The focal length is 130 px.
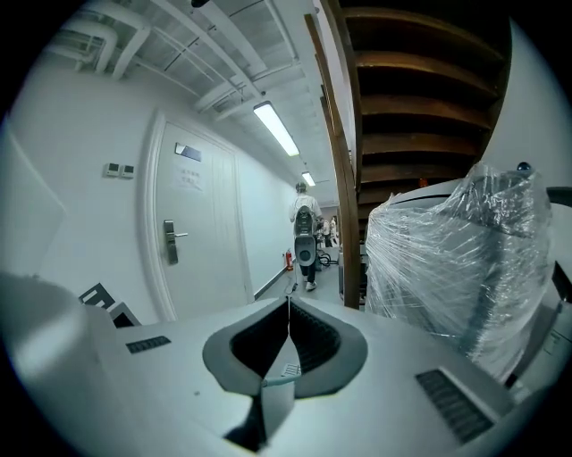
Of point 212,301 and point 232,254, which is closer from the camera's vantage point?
point 212,301

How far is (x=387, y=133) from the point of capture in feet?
2.746

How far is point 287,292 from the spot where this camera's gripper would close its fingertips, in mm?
2398

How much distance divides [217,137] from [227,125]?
382 mm

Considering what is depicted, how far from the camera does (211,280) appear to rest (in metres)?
1.362

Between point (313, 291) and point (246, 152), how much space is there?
271.5cm

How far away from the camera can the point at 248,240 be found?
2.108m

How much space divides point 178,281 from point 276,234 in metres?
2.233

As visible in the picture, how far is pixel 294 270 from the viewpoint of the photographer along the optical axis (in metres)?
3.334

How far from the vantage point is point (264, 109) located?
1.309 m

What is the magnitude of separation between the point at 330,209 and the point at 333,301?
3.772 metres

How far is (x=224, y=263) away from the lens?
1582 mm

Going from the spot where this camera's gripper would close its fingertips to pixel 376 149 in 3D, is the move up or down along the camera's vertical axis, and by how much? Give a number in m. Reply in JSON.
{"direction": "up", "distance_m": 0.710}

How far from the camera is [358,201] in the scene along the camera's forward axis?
4.660ft

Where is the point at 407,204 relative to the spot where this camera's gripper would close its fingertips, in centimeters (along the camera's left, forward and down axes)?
(-38.0, 23.2, -13.2)

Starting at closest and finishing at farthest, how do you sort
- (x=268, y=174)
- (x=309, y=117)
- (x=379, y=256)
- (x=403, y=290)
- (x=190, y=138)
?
(x=403, y=290)
(x=379, y=256)
(x=190, y=138)
(x=309, y=117)
(x=268, y=174)

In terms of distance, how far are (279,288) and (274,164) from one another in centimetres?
290.6

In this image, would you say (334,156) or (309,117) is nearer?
(334,156)

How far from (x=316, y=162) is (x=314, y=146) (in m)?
0.824

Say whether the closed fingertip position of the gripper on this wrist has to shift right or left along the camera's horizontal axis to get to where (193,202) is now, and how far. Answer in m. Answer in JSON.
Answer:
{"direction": "left", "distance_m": 0.998}

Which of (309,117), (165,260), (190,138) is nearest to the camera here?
(165,260)

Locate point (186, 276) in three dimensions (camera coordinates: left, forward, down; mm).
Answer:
(996, 1089, 450)

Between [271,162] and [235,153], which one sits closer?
[235,153]

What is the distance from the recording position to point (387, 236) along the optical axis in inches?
17.98

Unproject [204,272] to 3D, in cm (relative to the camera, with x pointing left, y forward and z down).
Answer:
(91.9, 129.0, 46.4)

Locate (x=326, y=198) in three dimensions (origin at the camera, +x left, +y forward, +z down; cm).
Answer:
(-145.1, 501.0, -121.0)

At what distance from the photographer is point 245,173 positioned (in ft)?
6.939
